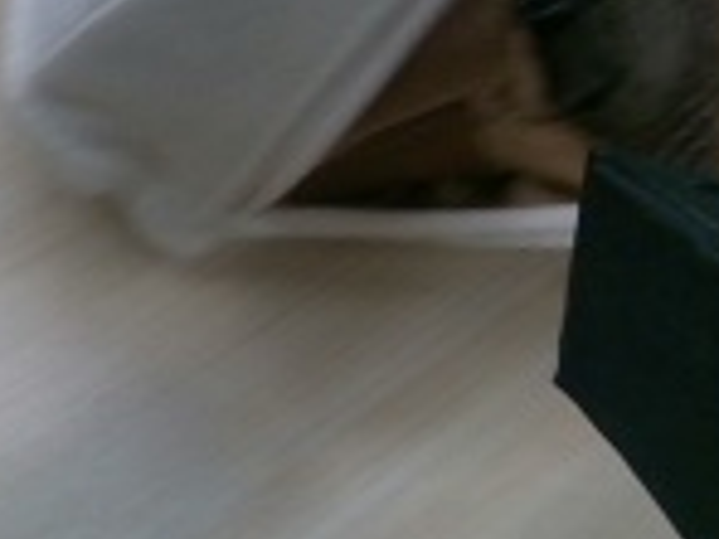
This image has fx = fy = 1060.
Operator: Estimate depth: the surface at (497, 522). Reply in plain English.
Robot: The camera is separated from the surface at (497, 522) by 6.0 inches.
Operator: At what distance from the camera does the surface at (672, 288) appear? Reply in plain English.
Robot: Relative to the camera, the surface at (672, 288) sits at a depth of 3.7 inches.
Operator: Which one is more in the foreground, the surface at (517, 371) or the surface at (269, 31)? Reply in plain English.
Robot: When the surface at (517, 371) and the surface at (269, 31) are compared by distance to the camera, the closer is the surface at (269, 31).
